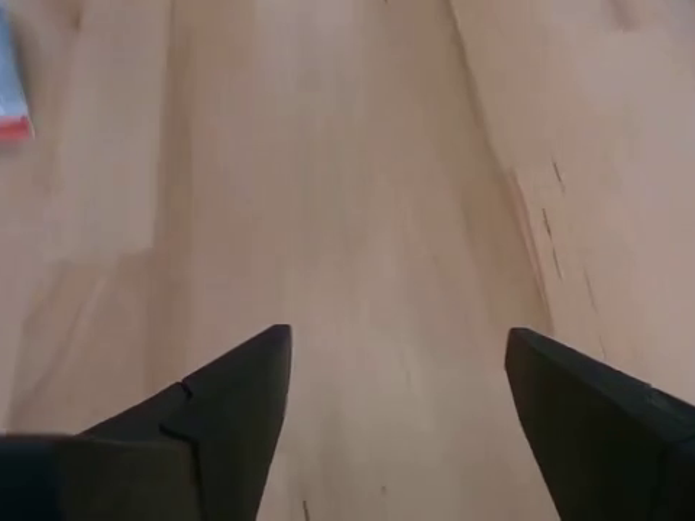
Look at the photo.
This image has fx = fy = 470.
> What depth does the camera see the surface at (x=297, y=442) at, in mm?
149 mm
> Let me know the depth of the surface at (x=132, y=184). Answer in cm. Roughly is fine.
20 cm
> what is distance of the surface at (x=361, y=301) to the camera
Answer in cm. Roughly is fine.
17 cm
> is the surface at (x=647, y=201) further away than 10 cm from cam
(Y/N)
Y
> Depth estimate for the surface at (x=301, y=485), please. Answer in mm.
143 mm
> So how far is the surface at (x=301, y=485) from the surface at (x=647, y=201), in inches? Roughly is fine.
6 in
